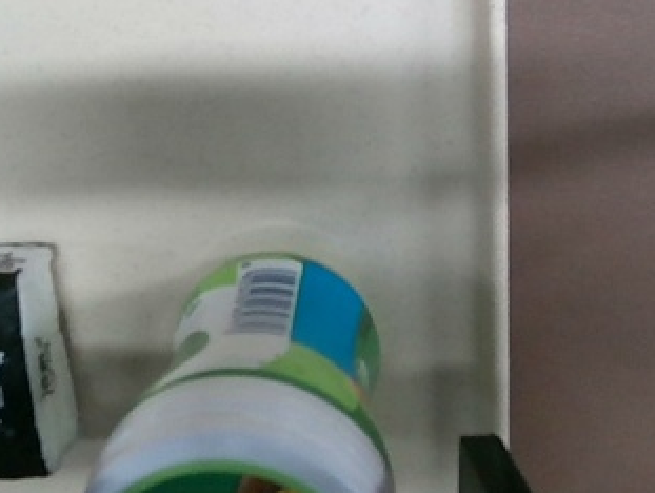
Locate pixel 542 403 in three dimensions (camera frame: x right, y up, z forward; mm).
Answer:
(55, -40, 216)

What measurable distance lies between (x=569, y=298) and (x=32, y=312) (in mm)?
130

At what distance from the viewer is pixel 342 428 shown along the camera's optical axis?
0.137m

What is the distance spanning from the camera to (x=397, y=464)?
22.0 cm

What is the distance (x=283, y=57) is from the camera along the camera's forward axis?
186 millimetres

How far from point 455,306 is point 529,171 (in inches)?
1.48

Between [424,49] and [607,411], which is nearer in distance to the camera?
[424,49]

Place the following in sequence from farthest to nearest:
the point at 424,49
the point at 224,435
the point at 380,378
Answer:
1. the point at 380,378
2. the point at 424,49
3. the point at 224,435

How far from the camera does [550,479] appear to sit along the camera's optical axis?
22.4 cm

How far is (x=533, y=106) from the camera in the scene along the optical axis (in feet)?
0.625

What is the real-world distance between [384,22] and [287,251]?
6.0 centimetres

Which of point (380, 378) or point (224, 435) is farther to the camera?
point (380, 378)

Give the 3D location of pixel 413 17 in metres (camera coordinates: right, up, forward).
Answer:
(0.020, 0.052, 0.182)

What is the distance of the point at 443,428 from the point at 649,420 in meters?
0.053

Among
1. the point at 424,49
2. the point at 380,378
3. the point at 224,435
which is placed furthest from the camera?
the point at 380,378

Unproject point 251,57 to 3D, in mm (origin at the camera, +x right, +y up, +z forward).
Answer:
(-18, 44, 186)

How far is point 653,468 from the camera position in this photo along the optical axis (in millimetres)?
221

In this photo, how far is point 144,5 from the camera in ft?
0.600

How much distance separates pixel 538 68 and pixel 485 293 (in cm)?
5.5

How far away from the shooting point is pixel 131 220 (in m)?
0.201

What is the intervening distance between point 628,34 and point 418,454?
0.382 feet

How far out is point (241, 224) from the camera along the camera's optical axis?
200 millimetres

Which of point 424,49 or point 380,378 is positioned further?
point 380,378
